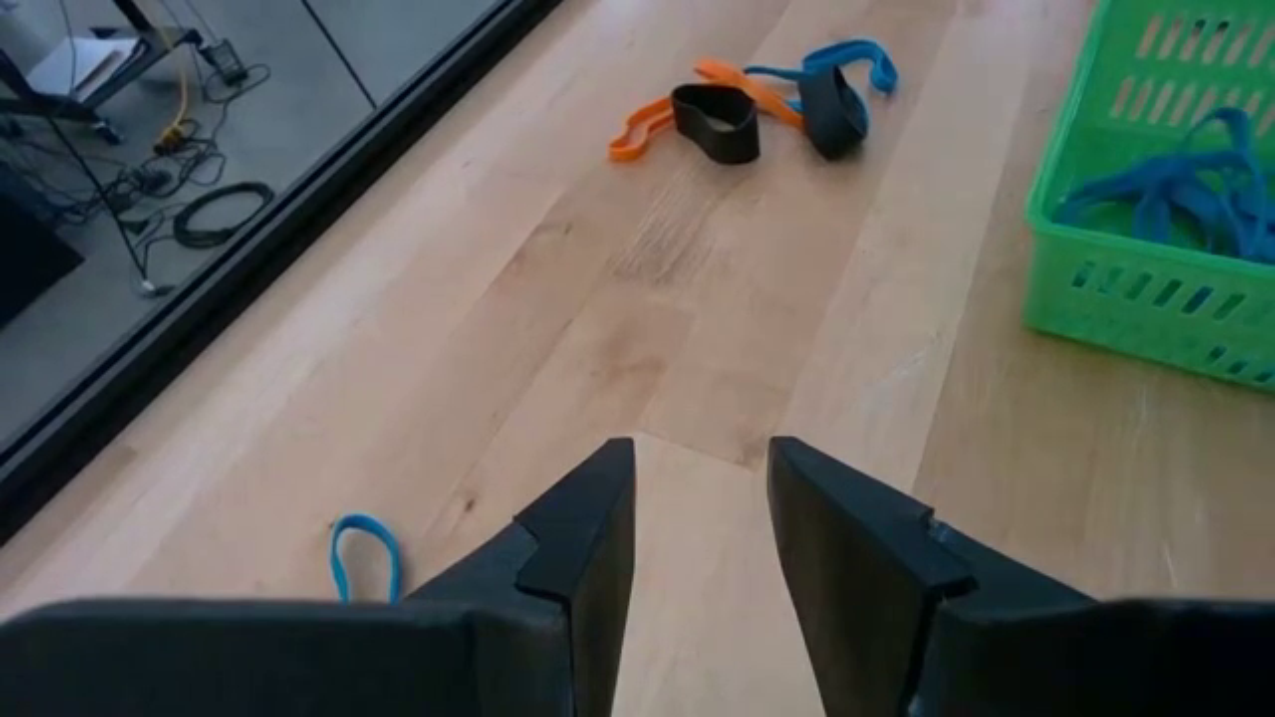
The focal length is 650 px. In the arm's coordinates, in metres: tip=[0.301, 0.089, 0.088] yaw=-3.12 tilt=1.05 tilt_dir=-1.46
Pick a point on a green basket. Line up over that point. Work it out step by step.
Green basket: pixel (1166, 301)
Going straight down, the gripper lands at: (729, 648)
Gap right in the picture ≈ 0.134 m
Gap up in the picture ≈ 0.077 m
Picture right, in the arm's axes = (cos(yaw), sin(yaw)) = (cos(-3.12), sin(-3.12)) = (-1.000, -0.022)
Picture up, in the arm's axes = (-sin(yaw), cos(yaw)) = (0.022, -1.000)
Move = gap right · picture right + gap up · picture up = 0.134 · (-1.000, -0.022) + 0.077 · (0.022, -1.000) = (-0.132, -0.080) m
New position = tip + move = (0.301, 0.089) + (-0.132, -0.080) = (0.169, 0.009) m
Distance to move = √((-0.132)² + (-0.080)²) = 0.154 m
Lined up to begin with (within 0.02 m)? 0.154 ≥ 0.02, so no
